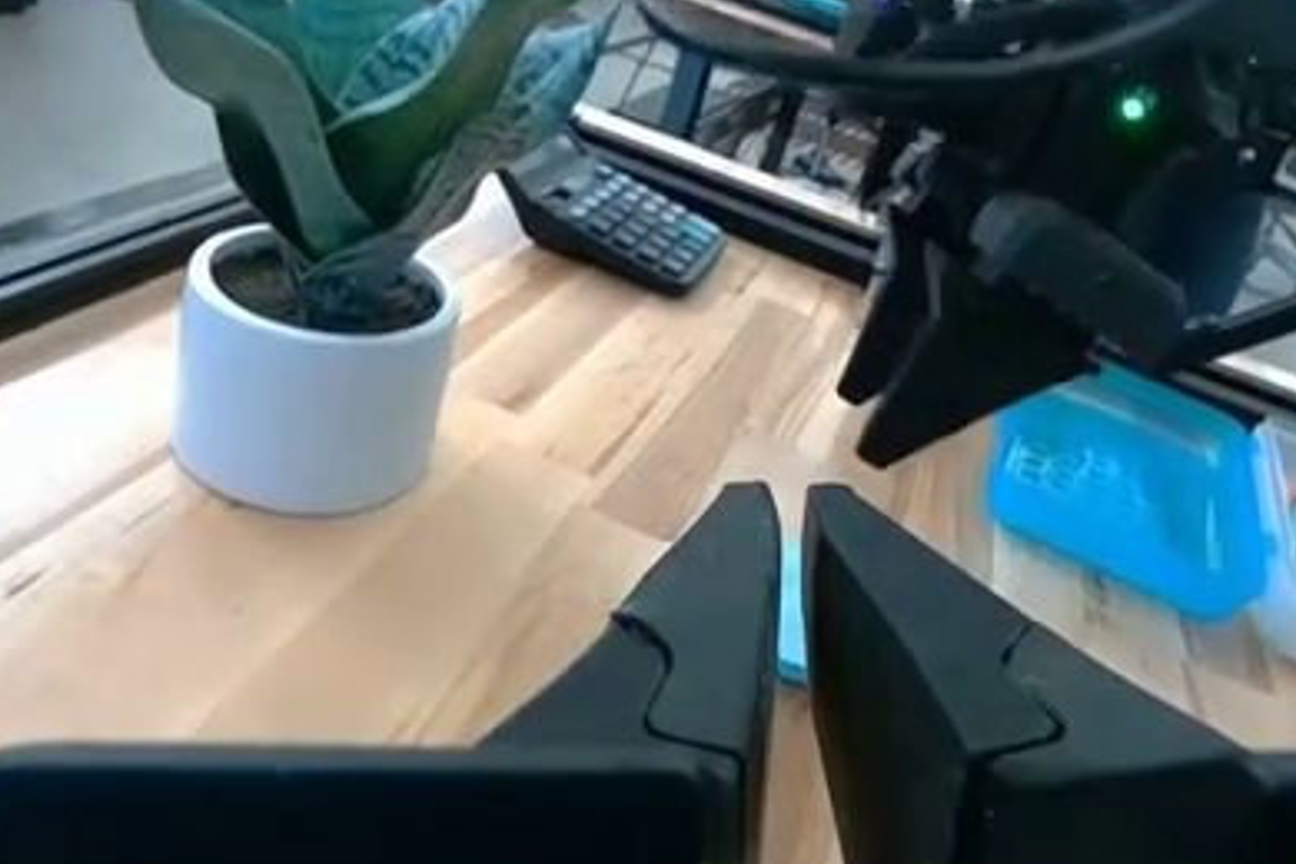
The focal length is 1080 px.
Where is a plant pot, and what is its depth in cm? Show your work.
Location: (320, 367)
Endpoints: (178, 354), (440, 400)
Apparent size = √((440 - 178)² + (400 - 354)²) = 266 px
True size ≈ 9.3 cm
Depth = focal length · true size / apparent size = 1080 · 9.3 / 266 = 37.8 cm
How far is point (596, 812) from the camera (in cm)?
3.5
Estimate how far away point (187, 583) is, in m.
0.349
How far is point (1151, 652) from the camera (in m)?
0.478
